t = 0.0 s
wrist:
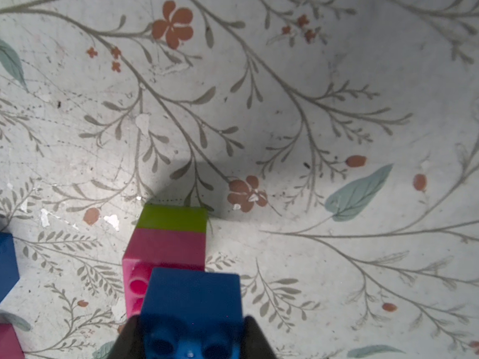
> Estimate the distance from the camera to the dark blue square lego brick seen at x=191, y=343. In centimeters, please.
About 8.7 cm
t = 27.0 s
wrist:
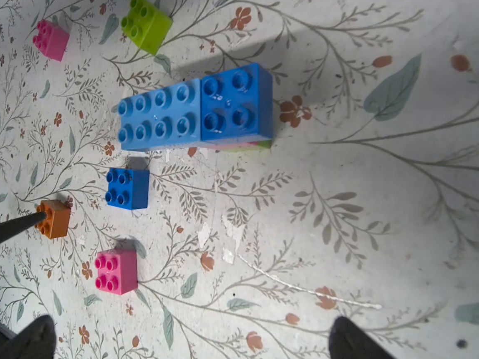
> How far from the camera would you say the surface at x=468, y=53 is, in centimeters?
About 14.7 cm
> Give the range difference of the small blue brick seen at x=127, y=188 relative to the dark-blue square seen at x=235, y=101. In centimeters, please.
About 8.6 cm
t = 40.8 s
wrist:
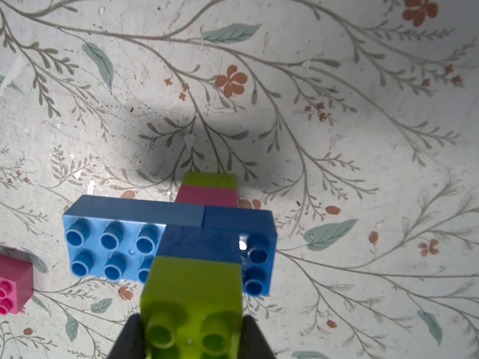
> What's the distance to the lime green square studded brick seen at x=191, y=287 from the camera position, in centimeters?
About 8.7 cm
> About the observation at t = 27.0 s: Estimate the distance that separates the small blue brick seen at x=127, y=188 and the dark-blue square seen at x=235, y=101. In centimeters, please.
About 13.3 cm
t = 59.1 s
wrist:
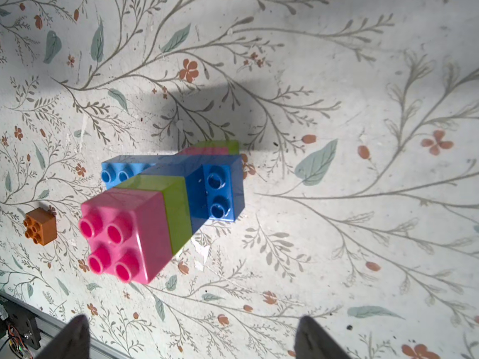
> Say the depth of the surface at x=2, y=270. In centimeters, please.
About 41.8 cm
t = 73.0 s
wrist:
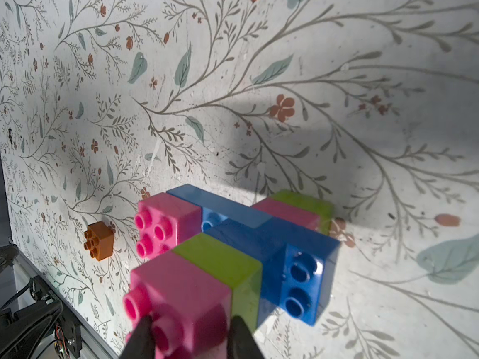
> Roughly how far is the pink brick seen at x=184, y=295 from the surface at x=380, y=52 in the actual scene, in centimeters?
About 13.9 cm
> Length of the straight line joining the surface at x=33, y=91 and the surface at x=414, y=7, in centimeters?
About 49.0 cm
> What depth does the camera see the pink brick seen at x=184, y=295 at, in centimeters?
About 8.7 cm
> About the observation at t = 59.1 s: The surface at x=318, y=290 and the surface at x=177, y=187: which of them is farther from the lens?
The surface at x=318, y=290
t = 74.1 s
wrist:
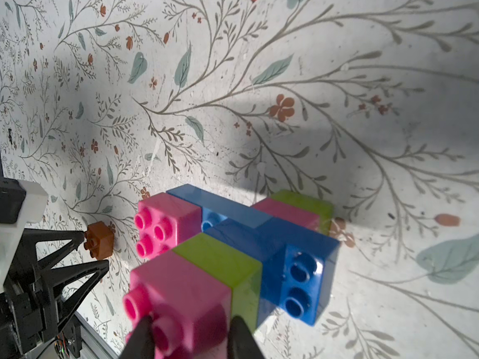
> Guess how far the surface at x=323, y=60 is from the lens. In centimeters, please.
About 16.1 cm
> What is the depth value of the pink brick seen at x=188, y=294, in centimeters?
About 8.8 cm
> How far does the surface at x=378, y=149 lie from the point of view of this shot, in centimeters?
About 15.5 cm
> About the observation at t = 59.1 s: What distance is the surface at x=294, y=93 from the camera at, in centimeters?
About 18.1 cm
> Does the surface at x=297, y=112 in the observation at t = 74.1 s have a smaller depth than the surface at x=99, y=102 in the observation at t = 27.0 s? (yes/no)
Yes
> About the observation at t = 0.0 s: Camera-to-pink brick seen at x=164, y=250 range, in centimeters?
About 11.1 cm
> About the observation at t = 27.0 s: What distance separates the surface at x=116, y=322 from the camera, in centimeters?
About 25.3 cm
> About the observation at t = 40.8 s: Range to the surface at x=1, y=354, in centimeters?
About 23.5 cm
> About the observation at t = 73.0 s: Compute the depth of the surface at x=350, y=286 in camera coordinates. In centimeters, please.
About 17.5 cm
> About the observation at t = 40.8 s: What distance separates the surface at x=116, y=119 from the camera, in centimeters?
About 15.6 cm
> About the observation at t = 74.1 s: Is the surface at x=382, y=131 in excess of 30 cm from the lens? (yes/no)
No
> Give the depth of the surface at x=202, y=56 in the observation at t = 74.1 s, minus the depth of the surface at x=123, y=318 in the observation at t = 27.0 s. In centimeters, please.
-4.5 cm
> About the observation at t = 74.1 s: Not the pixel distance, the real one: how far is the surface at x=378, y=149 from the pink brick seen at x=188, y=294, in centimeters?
About 11.9 cm
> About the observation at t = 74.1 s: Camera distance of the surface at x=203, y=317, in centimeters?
About 8.2 cm
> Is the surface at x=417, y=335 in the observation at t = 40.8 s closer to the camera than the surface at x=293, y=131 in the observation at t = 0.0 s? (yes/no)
No
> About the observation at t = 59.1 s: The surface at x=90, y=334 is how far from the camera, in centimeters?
About 36.6 cm
